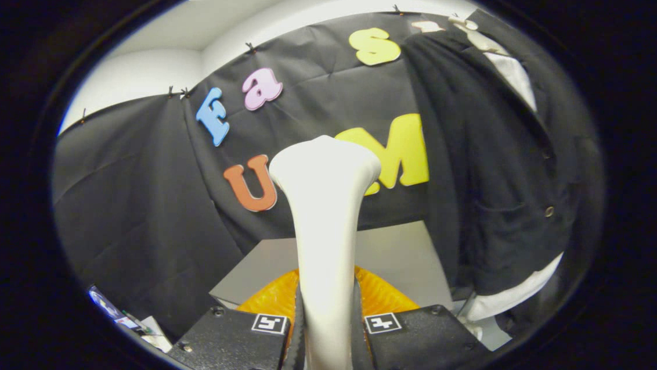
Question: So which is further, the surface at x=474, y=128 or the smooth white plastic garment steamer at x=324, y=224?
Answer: surface at x=474, y=128

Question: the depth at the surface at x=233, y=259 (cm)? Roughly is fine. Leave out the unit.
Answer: 95

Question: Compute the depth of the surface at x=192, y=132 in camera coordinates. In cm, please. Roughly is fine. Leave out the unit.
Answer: 85

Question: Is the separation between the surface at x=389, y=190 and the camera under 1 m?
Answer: Yes.

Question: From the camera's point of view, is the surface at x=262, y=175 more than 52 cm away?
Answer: Yes.

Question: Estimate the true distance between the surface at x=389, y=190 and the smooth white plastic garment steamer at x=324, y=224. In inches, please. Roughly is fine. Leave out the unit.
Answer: 25

